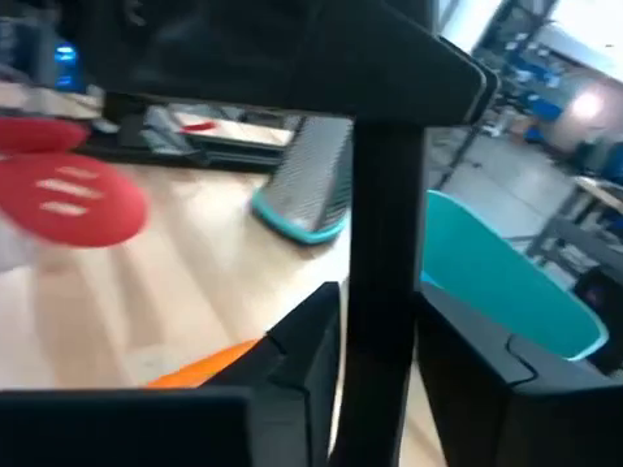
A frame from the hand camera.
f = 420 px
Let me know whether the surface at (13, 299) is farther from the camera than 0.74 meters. no
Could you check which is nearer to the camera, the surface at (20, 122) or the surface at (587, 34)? surface at (20, 122)
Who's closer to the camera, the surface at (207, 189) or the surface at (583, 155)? surface at (207, 189)
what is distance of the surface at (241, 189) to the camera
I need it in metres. 0.627
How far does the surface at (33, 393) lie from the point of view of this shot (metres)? 0.037
